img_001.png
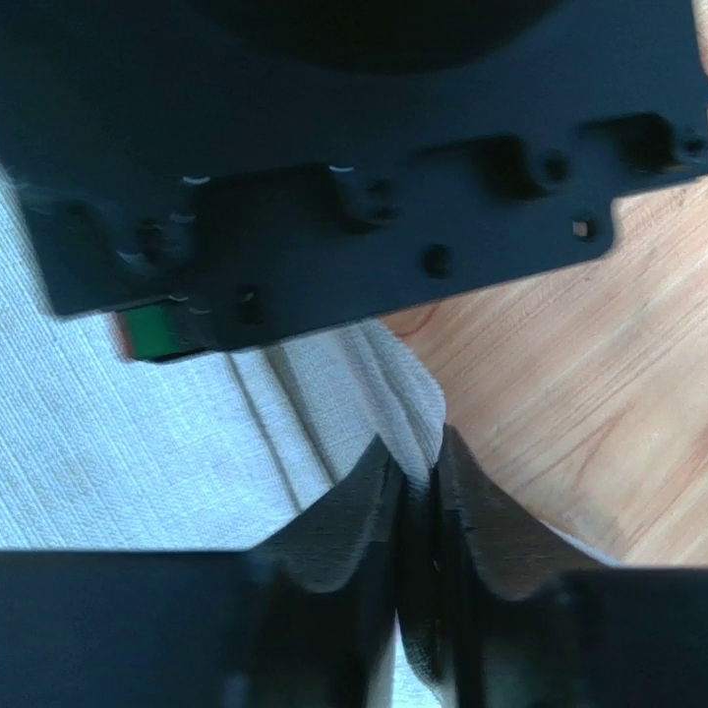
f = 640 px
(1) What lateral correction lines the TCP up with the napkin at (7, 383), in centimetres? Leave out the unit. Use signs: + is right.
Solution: -9.5
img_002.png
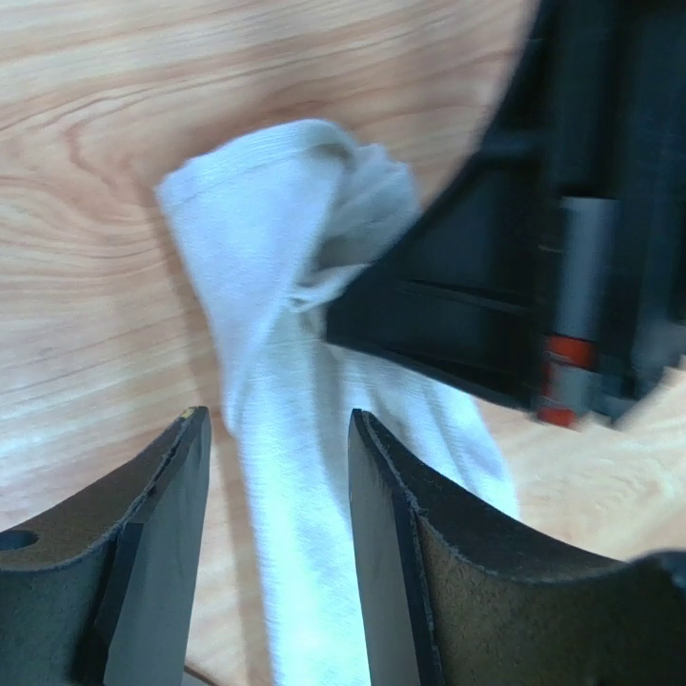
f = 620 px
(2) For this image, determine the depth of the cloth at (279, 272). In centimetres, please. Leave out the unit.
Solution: 19.8
